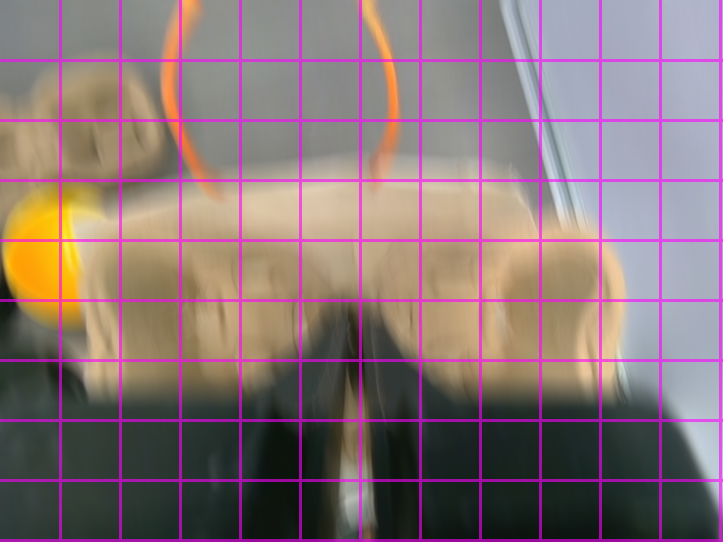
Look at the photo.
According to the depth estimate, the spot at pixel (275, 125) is 46.7 cm from the camera.
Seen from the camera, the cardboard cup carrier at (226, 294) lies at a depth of 18.4 cm.
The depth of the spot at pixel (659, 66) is 36.4 cm.
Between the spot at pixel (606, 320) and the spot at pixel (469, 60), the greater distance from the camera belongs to the spot at pixel (469, 60).
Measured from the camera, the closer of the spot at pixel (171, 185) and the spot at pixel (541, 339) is the spot at pixel (541, 339).
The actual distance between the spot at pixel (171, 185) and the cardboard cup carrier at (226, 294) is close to 32.4 cm.
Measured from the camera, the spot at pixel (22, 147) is 39.5 cm away.
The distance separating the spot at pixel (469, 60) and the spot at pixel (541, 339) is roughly 40.1 cm.
